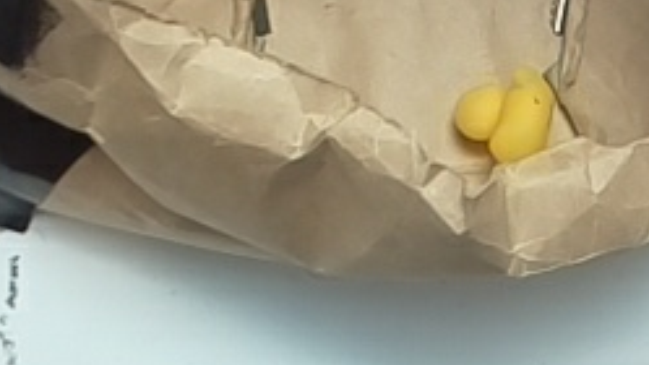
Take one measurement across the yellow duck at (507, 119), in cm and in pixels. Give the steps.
Physical size ≈ 2.9 cm
Edges: (466, 137), (555, 99)
Size in the image = √((555 − 466)² + (137 − 99)²) = 97 px
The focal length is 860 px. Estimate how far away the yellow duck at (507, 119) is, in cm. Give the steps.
Depth = focal length × physical size ÷ size in the image = 860 × 2.9 ÷ 97 = 25.7 cm
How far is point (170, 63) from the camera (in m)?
0.165
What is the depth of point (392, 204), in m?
0.164
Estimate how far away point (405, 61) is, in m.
0.283
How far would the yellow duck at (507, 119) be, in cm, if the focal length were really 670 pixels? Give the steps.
Depth = focal length × physical size ÷ size in the image = 670 × 2.9 ÷ 97 = 20.0 cm
